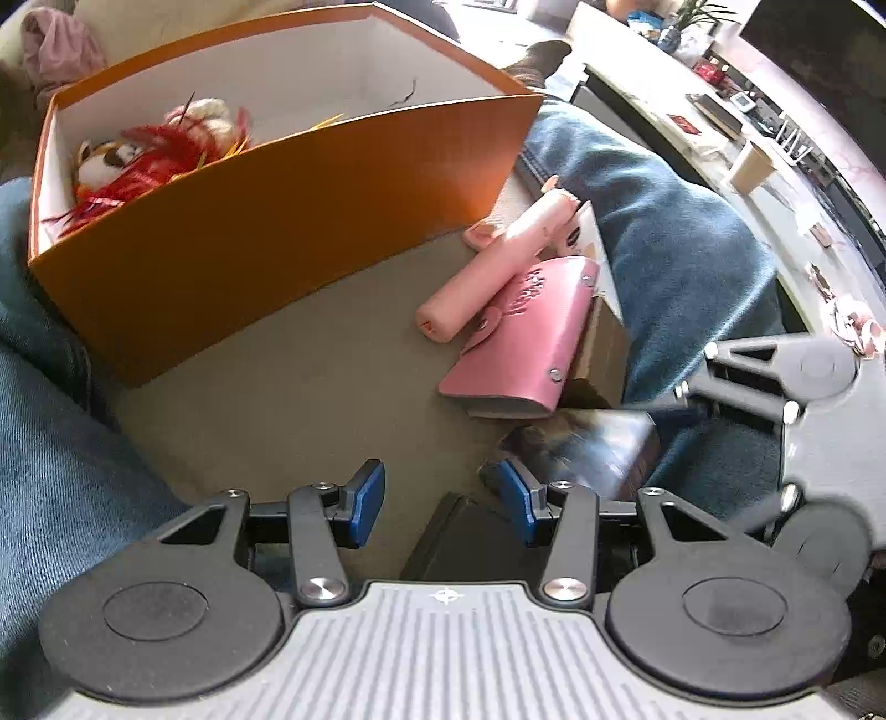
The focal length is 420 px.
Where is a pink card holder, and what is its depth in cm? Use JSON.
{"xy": [531, 338], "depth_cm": 21.5}
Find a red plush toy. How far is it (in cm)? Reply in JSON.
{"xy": [144, 161], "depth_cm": 17.4}
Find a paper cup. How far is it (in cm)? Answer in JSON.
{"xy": [750, 164], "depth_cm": 50.3}
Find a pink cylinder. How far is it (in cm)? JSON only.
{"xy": [493, 266], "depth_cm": 26.7}
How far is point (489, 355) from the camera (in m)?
0.23
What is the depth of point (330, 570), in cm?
6.7
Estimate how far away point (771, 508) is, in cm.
11.2
